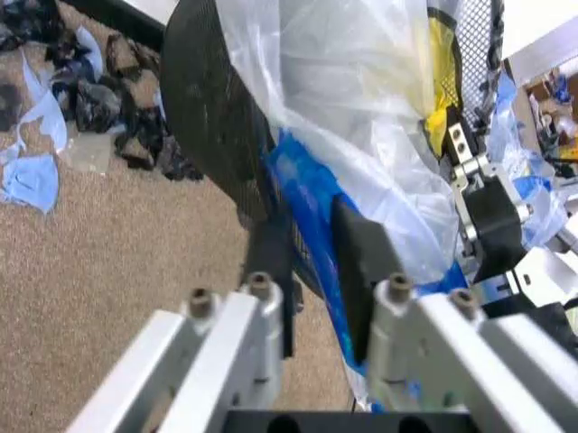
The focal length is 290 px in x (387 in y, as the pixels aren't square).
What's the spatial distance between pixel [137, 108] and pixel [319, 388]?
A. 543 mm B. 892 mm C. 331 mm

A.

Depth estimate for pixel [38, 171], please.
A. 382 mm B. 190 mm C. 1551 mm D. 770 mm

A.

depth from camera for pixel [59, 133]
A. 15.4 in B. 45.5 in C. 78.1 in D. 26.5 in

A.

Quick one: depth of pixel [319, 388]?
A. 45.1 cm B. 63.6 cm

B.

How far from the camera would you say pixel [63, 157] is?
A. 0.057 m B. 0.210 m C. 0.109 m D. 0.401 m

D.

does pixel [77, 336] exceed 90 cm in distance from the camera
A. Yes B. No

B.

